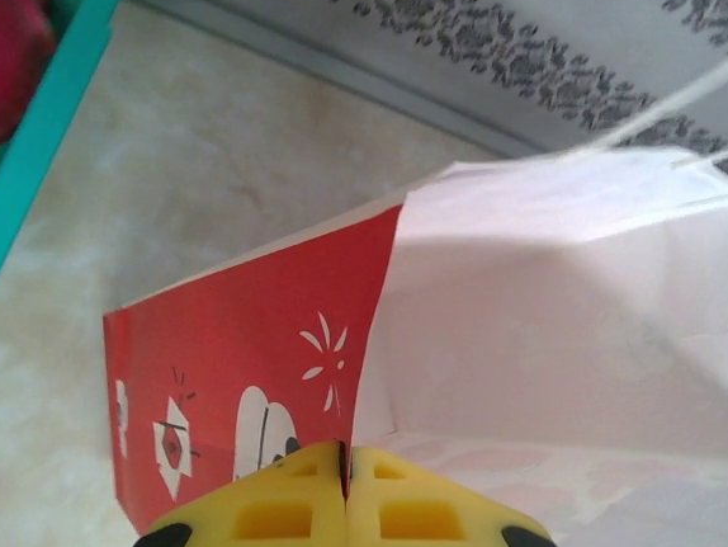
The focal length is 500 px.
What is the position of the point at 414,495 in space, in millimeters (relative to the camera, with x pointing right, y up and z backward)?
(7, -32, -71)

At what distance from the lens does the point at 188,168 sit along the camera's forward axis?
0.352 m

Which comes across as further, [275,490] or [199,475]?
[199,475]

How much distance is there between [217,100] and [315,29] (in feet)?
0.369

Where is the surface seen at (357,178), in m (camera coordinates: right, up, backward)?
(-0.006, 0.079, -0.420)

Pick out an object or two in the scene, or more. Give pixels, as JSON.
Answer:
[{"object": "paper bag", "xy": [554, 311]}]

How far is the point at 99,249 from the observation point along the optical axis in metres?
0.316

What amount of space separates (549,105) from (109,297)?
426 millimetres

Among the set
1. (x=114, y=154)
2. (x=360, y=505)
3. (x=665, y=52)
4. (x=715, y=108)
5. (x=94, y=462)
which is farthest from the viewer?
(x=715, y=108)

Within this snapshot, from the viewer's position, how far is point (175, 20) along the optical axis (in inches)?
14.30

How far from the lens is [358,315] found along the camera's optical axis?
9.5cm

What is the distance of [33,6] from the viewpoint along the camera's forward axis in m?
0.249

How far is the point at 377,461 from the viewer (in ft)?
0.273

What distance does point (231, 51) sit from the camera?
0.381 meters

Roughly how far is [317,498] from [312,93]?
0.386m

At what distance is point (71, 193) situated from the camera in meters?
0.312

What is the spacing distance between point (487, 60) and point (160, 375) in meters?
0.380

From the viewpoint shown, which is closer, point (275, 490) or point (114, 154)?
point (275, 490)
